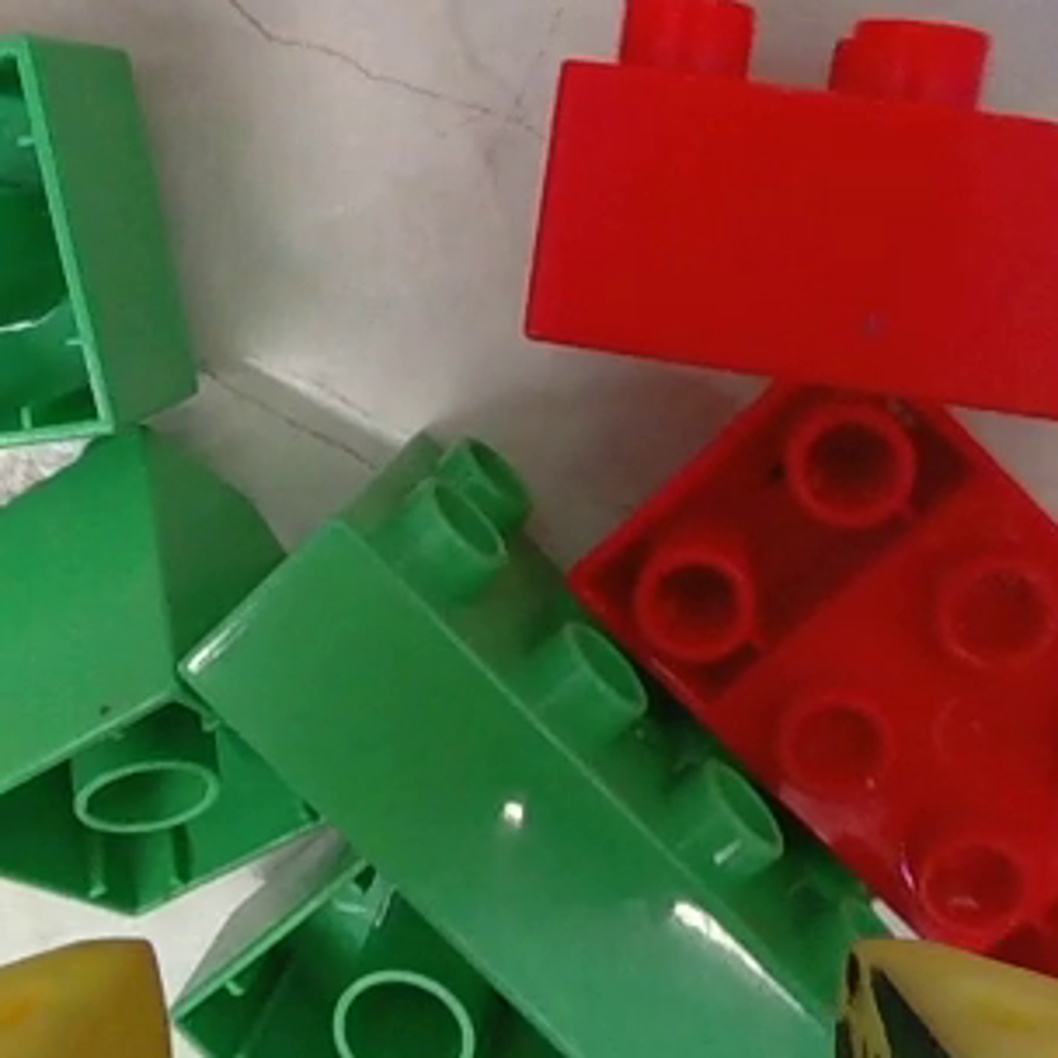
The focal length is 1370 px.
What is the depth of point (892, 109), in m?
0.088
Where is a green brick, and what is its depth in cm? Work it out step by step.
Pixel: (513, 788)
Opposite edges: (463, 951), (692, 722)
Size in pixels = √((692 − 463)² + (951 − 722)²) = 324 px
Actual size ≈ 2.6 cm
Depth = focal length × actual size ÷ size in pixels = 1370 × 2.6 ÷ 324 = 11.0 cm
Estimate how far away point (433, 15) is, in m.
0.122
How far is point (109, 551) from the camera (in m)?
0.119
